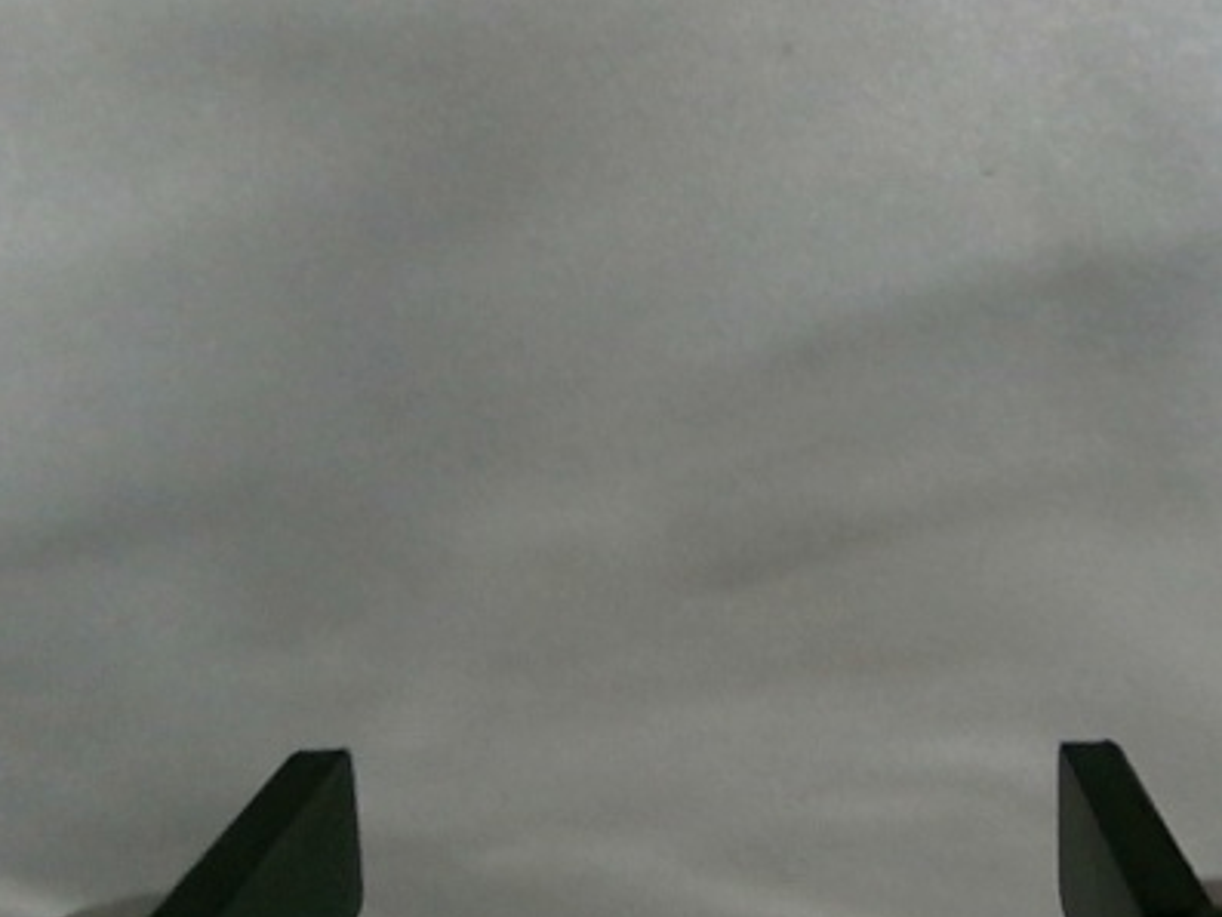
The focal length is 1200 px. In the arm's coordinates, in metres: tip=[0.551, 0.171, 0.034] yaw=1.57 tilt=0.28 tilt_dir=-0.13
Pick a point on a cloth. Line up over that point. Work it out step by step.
Cloth: pixel (546, 244)
Where the gripper would land: (730, 595)
Offset right in the image ≈ -0.026 m
Offset up in the image ≈ 0.062 m
Image right, in the arm's axes = (cos(yaw), sin(yaw)) = (cos(1.57), sin(1.57)) = (0.001, 1.000)
Image up, in the arm's axes = (-sin(yaw), cos(yaw)) = (-1.000, 0.001)
Move = offset right × image right + offset up × image up = -0.026 × (0.001, 1.000) + 0.062 × (-1.000, 0.001) = (-0.062, -0.026) m
New position = tip + move = (0.551, 0.171) + (-0.062, -0.026) = (0.489, 0.145) m
Distance to move = √((-0.062)² + (-0.026)²) = 0.067 m
Lined up to begin with (within 0.02 m)? 0.067 ≥ 0.02, so no
